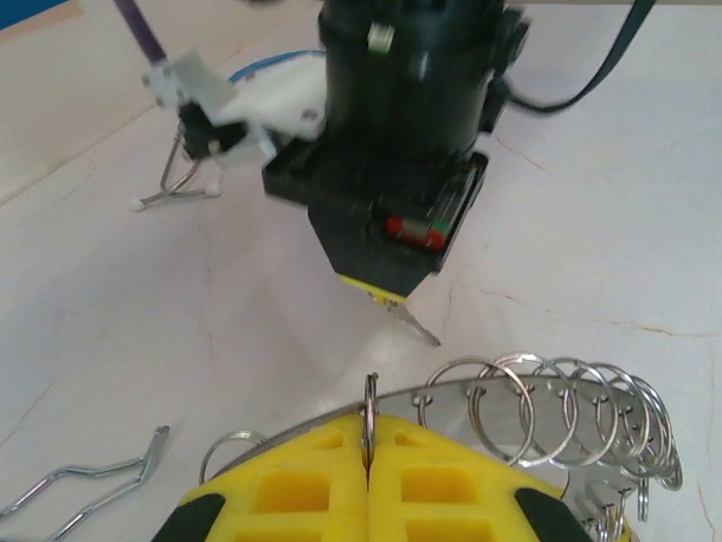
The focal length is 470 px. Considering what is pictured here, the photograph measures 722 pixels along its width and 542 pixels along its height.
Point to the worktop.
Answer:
(599, 223)

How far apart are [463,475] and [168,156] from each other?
487mm

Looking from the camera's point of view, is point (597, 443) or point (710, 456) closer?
point (597, 443)

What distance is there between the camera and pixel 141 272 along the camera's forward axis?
36.0 centimetres

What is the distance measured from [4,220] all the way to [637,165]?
1.871 ft

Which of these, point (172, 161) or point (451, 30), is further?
point (172, 161)

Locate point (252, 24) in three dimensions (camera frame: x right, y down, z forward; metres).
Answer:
(-0.166, -0.378, 0.706)

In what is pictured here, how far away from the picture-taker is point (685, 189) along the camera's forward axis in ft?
0.994

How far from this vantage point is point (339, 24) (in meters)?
0.137

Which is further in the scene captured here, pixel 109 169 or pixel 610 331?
pixel 109 169

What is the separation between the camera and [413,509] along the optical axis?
0.061 metres

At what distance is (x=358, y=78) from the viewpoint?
0.143m

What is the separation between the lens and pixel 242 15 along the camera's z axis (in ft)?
2.257

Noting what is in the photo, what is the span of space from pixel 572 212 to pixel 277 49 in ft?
1.629

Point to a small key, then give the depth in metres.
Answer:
(412, 327), 0.273 metres

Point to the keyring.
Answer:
[540, 400]

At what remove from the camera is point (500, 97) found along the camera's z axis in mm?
194

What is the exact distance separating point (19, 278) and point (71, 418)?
178 mm

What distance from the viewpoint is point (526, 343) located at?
25.1cm

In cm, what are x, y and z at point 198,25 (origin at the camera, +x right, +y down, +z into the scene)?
(-22.6, -34.1, 64.0)
